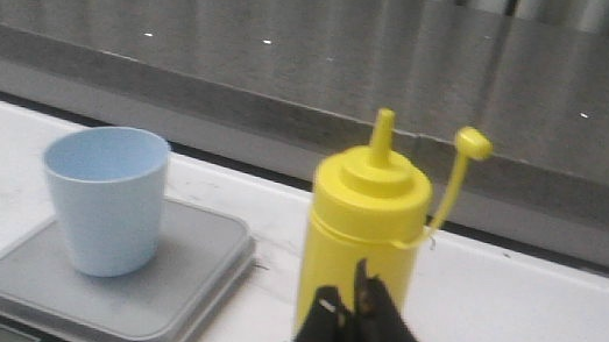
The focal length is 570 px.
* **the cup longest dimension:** 10 cm
